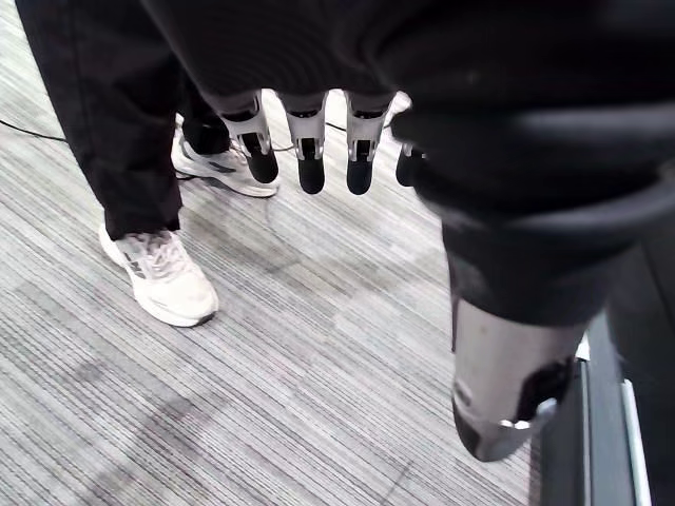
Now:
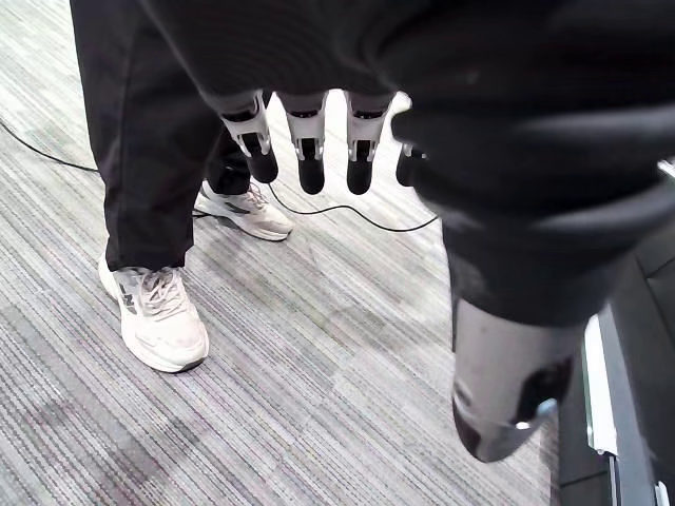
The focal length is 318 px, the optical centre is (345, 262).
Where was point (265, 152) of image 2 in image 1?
on the gripper
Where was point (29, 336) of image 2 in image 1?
[50, 308]
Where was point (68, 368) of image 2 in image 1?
[93, 332]
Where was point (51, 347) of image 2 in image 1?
[73, 315]
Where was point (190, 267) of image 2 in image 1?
[185, 229]
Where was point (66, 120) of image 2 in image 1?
[32, 89]
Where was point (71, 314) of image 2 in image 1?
[84, 284]
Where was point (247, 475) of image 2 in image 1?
[269, 404]
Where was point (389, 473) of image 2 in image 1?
[390, 392]
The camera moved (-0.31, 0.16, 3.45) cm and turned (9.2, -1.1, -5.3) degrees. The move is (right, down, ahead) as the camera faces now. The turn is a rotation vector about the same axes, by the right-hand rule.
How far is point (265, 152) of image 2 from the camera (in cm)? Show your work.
In image 1: it moves with the camera, so can't triangulate
Depth ≈ 15.1 cm
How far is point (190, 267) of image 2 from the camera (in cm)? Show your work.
In image 1: (185, 229)
Lens distortion: small
With the camera's turn undone = (185, 229) rotated by (-9.2, 1.1, 5.3) degrees = (195, 266)
Disparity in x = 195 - 190 = 5 px, too small to triangulate
Depth ≈ 65.4 cm
